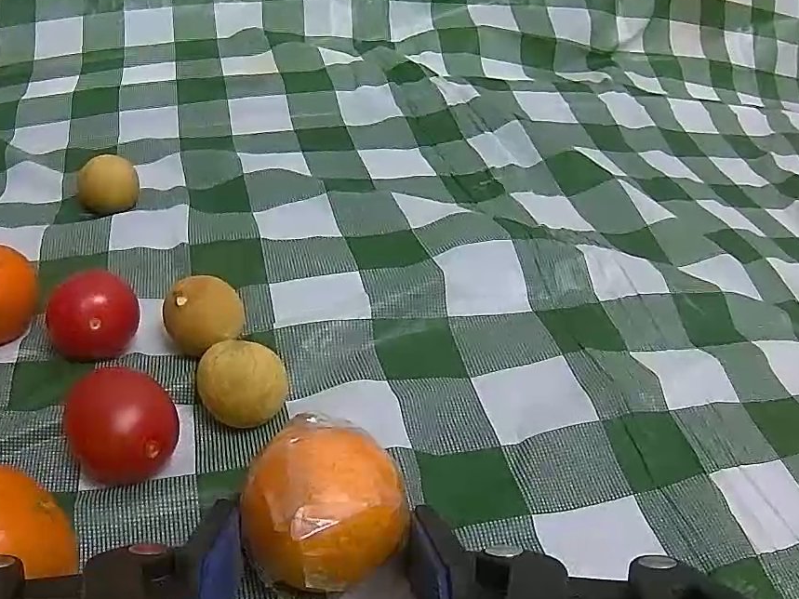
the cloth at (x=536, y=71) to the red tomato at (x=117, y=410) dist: 38.8 centimeters.
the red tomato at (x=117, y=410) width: 2.9 centimeters.
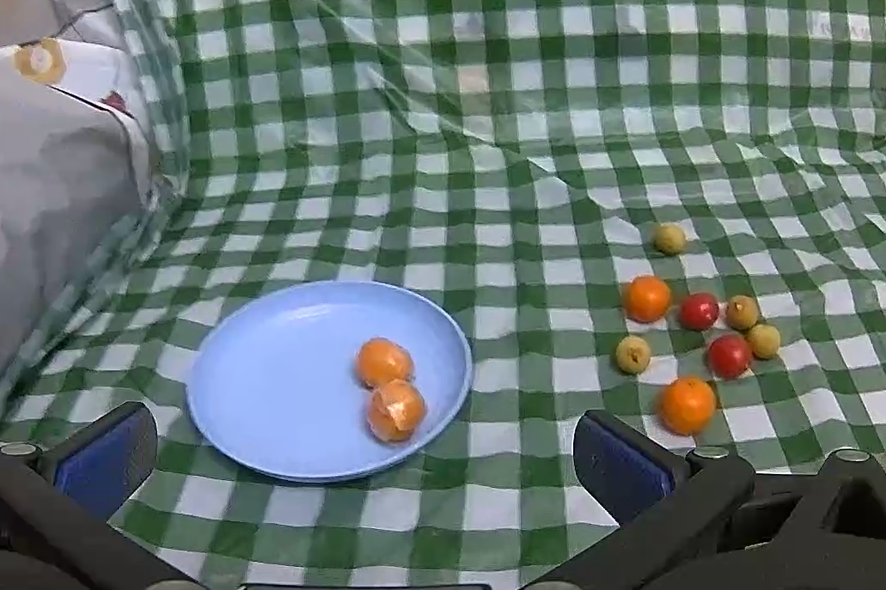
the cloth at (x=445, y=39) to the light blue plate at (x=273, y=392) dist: 43.1 centimeters.
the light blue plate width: 19.8 centimeters.
